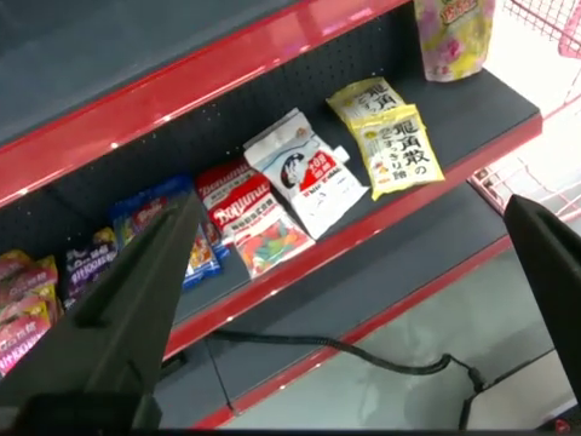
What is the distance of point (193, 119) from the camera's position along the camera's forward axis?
2.532ft

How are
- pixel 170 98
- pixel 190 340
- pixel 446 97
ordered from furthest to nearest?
pixel 446 97 > pixel 190 340 > pixel 170 98

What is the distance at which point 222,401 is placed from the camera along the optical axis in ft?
3.295

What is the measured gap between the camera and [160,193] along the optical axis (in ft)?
2.640

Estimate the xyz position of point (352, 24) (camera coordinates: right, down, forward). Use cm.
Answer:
(6.0, -18.3, 37.8)

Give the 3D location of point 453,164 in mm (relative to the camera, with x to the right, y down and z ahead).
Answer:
(307, -101, 731)

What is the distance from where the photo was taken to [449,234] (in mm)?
1073

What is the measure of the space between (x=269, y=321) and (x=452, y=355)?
491 mm

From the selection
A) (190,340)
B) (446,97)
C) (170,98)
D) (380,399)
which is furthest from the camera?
(380,399)

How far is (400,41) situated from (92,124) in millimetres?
698

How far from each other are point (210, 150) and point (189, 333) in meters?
0.362

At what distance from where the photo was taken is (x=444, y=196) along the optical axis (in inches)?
44.42

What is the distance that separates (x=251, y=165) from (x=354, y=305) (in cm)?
49.4

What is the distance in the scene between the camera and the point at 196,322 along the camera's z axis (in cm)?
69.6

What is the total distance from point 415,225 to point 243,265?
59.0cm

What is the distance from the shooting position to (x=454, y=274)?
3.411 ft

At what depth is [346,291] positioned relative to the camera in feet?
3.486

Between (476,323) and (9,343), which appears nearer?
(9,343)

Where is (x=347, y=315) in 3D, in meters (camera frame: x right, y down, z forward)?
(0.152, 0.256, 1.032)

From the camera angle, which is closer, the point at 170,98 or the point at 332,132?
the point at 170,98

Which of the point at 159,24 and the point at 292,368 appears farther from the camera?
the point at 292,368

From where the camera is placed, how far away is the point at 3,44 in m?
0.444

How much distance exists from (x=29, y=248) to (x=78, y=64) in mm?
585
